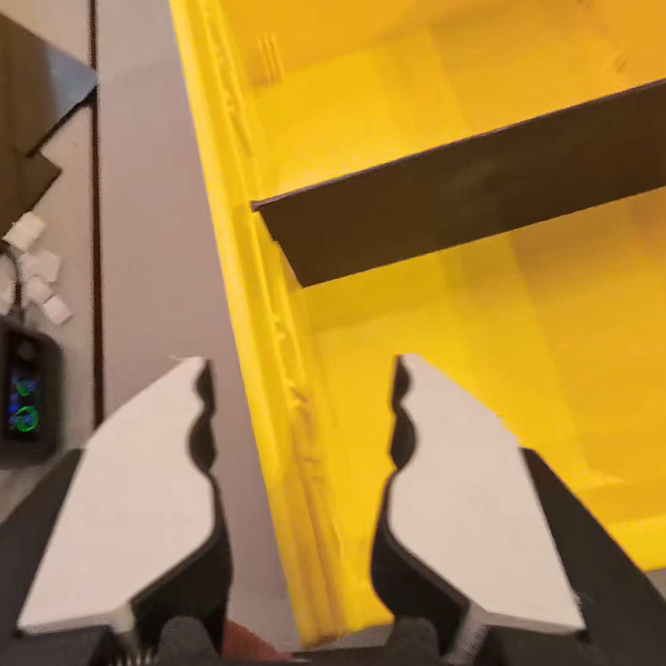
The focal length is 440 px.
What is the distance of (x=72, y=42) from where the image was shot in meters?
0.319

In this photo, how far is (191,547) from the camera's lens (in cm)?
6.4

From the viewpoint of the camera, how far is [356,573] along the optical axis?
0.532 ft

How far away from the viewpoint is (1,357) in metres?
0.203

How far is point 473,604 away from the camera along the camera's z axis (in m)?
0.058

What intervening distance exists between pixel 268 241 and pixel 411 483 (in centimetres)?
11.6

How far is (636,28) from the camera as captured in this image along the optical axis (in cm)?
24.4

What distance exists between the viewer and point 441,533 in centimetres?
6.9

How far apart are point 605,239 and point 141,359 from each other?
23.9 centimetres

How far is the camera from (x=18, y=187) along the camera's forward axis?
0.287 meters

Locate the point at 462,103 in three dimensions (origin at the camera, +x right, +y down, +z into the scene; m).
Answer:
(0.066, -0.116, 0.256)

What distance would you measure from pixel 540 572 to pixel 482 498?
15mm

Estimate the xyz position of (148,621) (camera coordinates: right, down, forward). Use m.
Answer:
(-0.027, 0.043, 0.058)

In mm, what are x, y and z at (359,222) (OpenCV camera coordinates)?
(10, -42, 188)

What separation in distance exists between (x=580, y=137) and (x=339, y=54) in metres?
0.154

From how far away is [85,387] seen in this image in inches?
9.44
